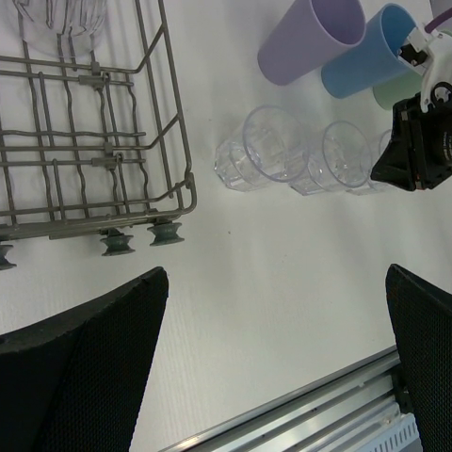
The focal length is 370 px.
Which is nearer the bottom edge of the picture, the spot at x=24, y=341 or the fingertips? The spot at x=24, y=341 is nearer the bottom of the picture than the fingertips.
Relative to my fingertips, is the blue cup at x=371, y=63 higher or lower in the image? In the image, the blue cup at x=371, y=63 appears higher than the fingertips.
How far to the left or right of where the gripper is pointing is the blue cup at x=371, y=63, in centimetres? Best guess: 12.5 centimetres right.
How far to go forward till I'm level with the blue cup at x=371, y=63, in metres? 0.391 metres more.
